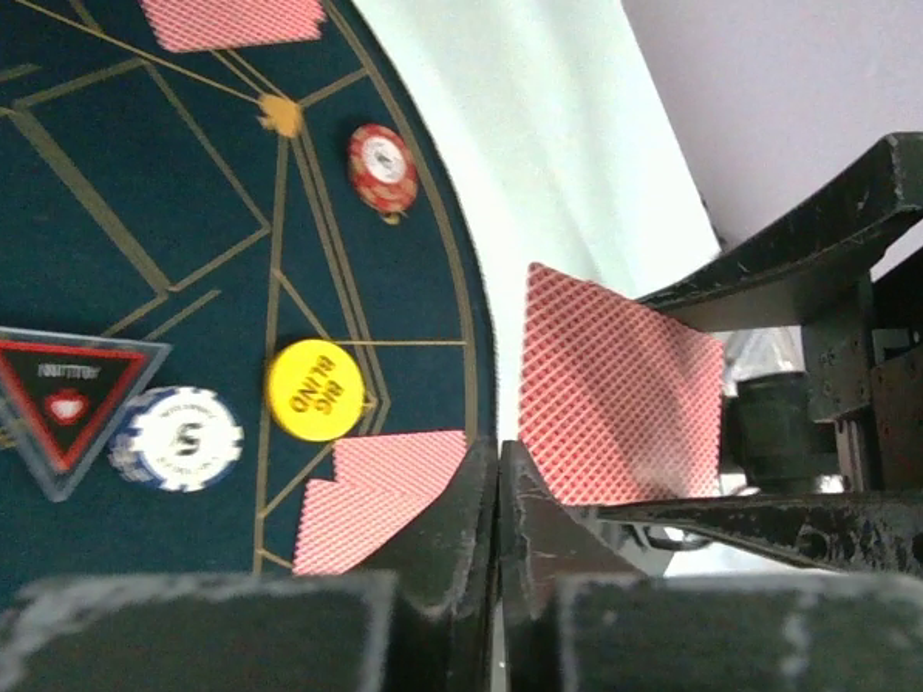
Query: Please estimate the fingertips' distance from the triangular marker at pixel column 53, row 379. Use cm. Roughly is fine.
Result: 19 cm
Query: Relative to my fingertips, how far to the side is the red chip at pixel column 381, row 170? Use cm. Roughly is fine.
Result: 7 cm to the left
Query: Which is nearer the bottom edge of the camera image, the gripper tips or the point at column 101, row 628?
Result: the point at column 101, row 628
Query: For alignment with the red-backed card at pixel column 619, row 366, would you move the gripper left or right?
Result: right
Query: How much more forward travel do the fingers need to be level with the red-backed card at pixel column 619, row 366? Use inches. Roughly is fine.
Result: 2 in
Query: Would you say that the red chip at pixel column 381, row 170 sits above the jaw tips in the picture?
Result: yes
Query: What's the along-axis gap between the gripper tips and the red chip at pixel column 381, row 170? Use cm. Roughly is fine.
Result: 24 cm
